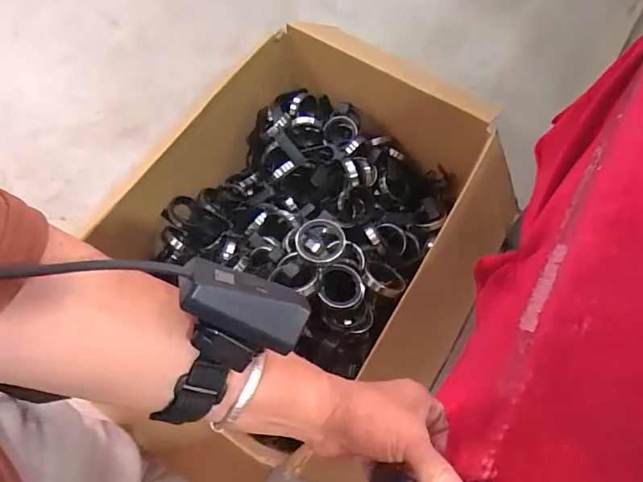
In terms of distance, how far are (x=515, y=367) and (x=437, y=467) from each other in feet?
0.30

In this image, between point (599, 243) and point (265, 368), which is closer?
point (265, 368)

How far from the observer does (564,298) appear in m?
0.34

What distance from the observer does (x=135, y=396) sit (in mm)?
250

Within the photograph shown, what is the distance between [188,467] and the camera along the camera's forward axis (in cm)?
71.9

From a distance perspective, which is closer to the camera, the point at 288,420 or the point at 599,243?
the point at 288,420

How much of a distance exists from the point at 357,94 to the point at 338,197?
0.26 m

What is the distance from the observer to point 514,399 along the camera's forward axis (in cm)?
31.2

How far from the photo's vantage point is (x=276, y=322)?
0.25 meters

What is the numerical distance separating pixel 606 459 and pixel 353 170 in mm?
646

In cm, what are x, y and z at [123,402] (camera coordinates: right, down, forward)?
(-11.0, 8.9, 25.2)

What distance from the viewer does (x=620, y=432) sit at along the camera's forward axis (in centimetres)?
30.2

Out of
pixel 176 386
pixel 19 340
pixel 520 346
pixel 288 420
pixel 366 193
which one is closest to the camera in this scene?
pixel 19 340

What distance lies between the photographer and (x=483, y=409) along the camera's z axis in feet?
1.05

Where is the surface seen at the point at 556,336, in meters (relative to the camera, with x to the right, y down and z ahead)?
(0.169, 0.069, 0.327)

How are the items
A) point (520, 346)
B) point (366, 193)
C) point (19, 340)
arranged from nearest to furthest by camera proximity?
point (19, 340) < point (520, 346) < point (366, 193)

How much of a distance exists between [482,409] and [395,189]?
0.65 metres

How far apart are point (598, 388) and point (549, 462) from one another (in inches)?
2.45

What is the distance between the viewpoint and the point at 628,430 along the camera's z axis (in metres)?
0.30

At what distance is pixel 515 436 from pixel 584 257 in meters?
0.15

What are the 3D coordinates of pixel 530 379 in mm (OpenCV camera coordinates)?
(145, 96, 316)

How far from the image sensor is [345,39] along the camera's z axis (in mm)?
968

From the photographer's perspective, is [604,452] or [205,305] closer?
[205,305]
